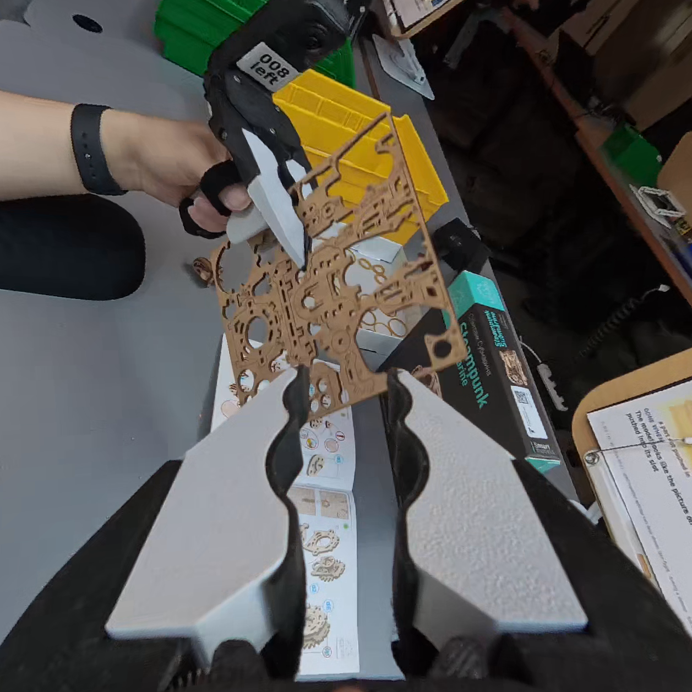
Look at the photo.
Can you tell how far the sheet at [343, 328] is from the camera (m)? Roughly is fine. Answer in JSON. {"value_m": 0.29}
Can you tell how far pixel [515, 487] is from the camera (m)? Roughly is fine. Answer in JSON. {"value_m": 0.08}
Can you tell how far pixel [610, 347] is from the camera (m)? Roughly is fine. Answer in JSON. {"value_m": 2.69}
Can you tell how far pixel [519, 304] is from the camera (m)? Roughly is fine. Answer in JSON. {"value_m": 2.48}
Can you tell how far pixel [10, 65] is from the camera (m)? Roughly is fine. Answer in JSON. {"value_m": 0.56}
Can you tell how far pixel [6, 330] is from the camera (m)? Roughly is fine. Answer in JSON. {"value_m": 0.37}
